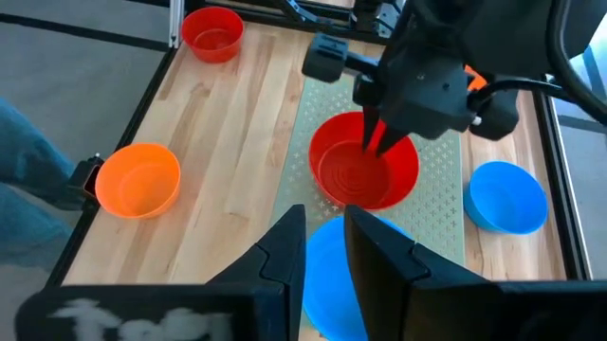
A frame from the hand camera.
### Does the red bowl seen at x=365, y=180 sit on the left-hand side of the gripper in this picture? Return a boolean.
false

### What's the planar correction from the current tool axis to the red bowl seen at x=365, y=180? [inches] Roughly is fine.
right by 2 inches / down by 3 inches

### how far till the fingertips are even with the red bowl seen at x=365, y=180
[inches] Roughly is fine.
~9 inches

